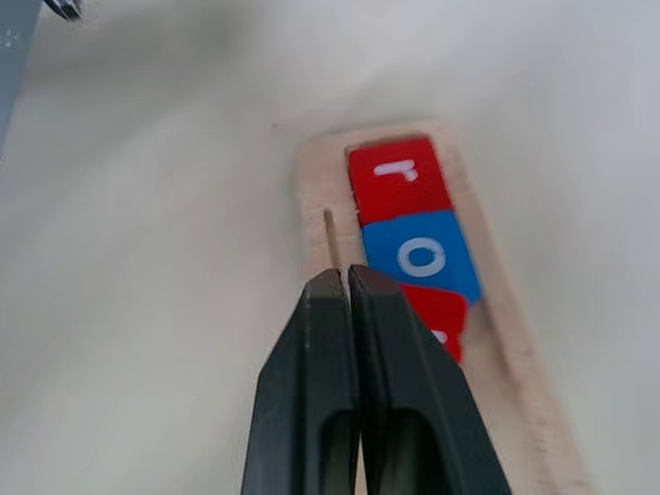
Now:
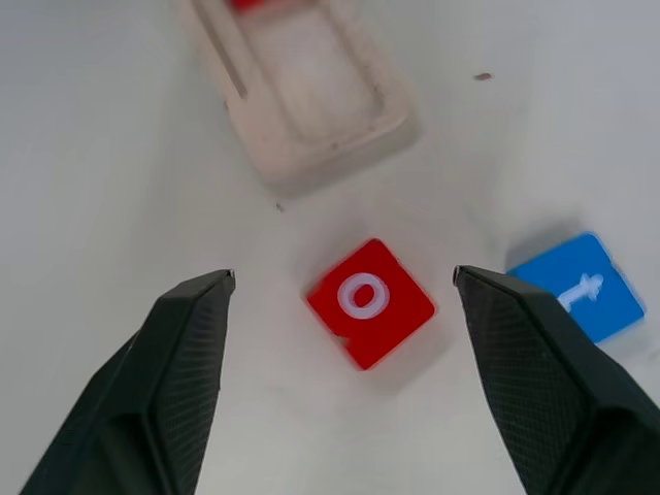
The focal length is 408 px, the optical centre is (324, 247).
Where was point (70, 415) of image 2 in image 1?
on the gripper
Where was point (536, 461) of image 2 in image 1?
on the gripper
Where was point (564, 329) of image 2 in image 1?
on the gripper
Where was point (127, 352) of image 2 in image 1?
on the gripper
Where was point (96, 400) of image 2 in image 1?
on the gripper
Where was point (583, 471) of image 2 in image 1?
on the gripper
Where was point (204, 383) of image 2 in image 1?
on the gripper
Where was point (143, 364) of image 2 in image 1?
on the gripper
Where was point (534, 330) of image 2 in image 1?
on the gripper
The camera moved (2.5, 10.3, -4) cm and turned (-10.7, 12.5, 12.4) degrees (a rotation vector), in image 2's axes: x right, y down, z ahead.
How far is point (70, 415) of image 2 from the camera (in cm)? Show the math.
Same point in image 1: it moves with the camera, so can't triangulate
Depth ≈ 6.0 cm
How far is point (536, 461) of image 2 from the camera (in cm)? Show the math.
Same point in image 1: it moves with the camera, so can't triangulate
Depth ≈ 7.0 cm
